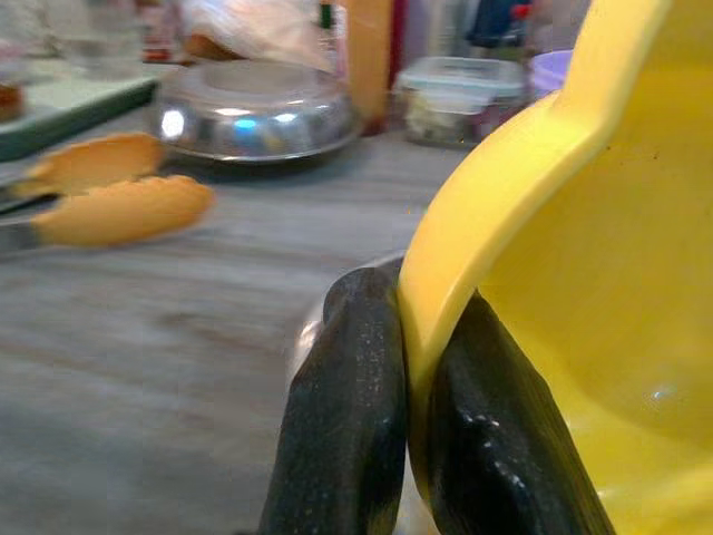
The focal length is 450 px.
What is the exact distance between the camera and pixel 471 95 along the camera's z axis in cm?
35.9

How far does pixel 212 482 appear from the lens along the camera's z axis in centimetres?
12.9

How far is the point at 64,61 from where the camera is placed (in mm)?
511

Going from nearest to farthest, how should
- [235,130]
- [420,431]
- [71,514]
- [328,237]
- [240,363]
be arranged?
[420,431] → [71,514] → [240,363] → [328,237] → [235,130]

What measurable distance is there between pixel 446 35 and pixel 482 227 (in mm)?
573

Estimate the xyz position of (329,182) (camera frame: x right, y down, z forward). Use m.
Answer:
(-0.018, -0.055, 0.312)

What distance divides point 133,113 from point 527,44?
405 millimetres

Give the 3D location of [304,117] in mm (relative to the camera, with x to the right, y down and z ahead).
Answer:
(-35, -100, 313)

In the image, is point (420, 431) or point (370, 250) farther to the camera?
point (370, 250)

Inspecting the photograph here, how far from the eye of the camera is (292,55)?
0.393 m

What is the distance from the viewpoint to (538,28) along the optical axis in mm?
432

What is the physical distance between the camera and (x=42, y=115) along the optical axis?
38.1 centimetres

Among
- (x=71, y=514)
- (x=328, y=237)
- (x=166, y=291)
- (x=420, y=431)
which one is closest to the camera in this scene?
(x=420, y=431)

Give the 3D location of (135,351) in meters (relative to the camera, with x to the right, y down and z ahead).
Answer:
(-0.083, 0.034, 0.172)

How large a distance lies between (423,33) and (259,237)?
44.3cm

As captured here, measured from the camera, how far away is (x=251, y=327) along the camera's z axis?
0.605 feet

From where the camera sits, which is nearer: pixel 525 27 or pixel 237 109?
pixel 237 109

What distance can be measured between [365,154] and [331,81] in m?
0.059

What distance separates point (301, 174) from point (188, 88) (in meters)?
0.100

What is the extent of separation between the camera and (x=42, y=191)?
0.885 feet

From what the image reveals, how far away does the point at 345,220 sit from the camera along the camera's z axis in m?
0.263

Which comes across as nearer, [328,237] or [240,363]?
[240,363]

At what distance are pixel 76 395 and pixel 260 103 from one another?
0.218m
